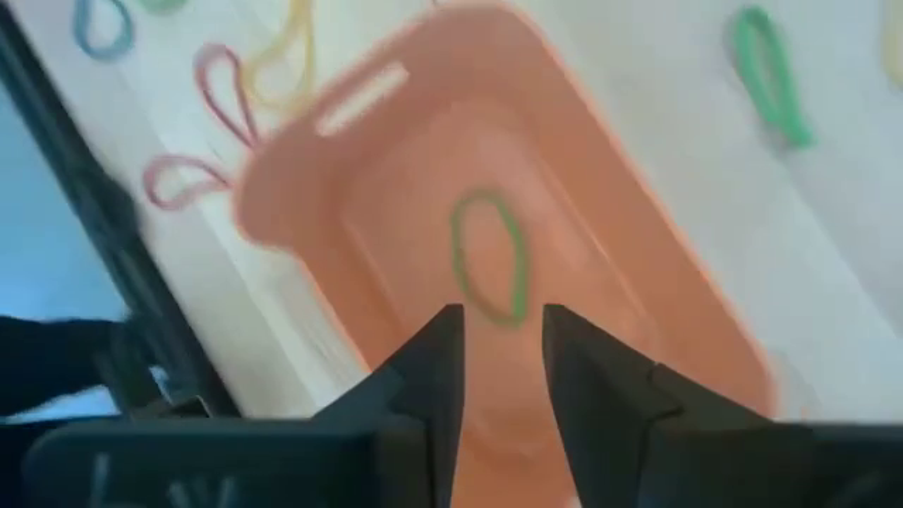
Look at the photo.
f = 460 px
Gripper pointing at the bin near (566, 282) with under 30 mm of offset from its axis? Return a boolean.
false
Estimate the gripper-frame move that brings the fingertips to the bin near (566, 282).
51 mm right / 44 mm down / 124 mm forward
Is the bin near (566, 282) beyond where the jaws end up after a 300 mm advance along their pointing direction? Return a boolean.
false
